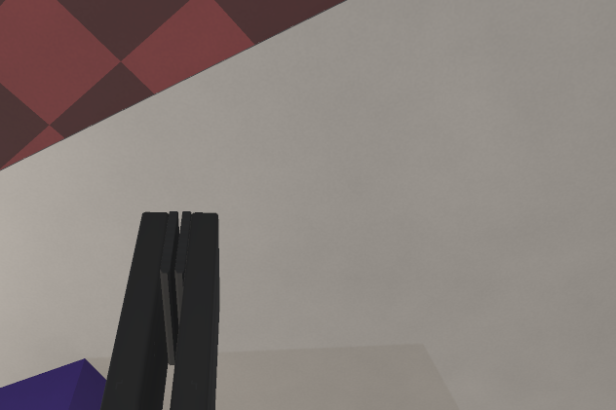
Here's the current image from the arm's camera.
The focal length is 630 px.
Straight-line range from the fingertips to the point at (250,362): 11.3 cm.
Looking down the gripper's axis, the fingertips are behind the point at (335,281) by 5.4 cm.
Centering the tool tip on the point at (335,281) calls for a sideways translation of 3.8 cm to the right.
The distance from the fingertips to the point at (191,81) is 5.7 cm.
